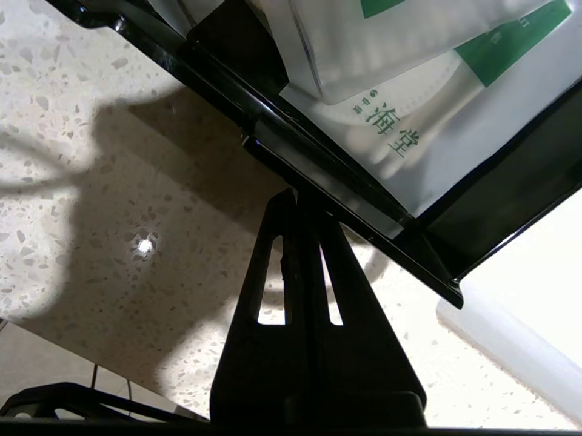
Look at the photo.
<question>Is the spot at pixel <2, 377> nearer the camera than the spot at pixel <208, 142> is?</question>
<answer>no</answer>
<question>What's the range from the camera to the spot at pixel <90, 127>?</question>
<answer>Around 143 millimetres.</answer>
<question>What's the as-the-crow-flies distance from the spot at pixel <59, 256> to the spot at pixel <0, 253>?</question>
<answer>I'd say 25 millimetres.</answer>
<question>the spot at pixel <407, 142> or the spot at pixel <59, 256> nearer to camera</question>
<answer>Looks like the spot at pixel <407, 142>.</answer>
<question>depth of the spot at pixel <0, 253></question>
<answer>The spot at pixel <0, 253> sits about 161 millimetres away.</answer>
